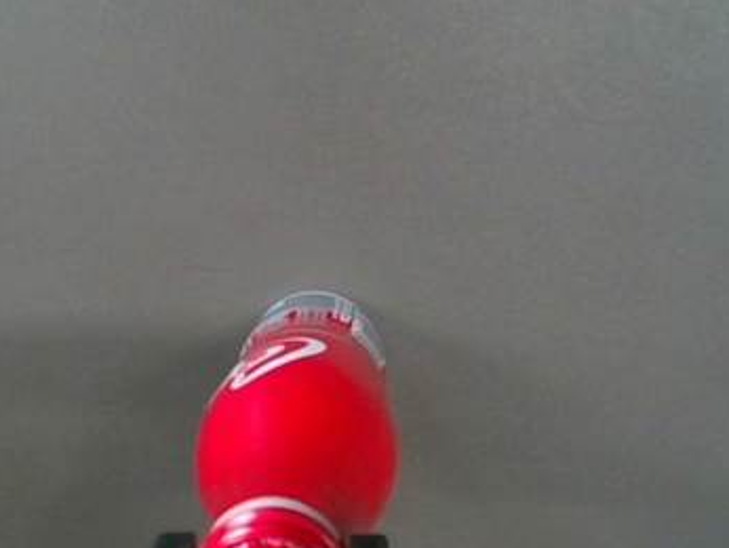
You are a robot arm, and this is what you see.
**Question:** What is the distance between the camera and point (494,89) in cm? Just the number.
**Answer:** 29.6

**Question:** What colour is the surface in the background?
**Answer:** The surface is grey.

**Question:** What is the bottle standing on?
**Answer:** A plain grey surface

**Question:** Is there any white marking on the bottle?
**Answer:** Yes, there is white marking on the bottle.

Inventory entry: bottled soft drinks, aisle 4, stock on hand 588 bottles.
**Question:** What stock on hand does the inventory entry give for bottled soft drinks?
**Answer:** The entry gives a stock on hand of 588 bottles.

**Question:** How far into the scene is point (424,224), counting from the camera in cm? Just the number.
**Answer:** 30.2

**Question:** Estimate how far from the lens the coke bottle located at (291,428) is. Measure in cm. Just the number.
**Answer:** 17.4

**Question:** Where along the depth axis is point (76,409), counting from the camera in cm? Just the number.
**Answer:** 30.7

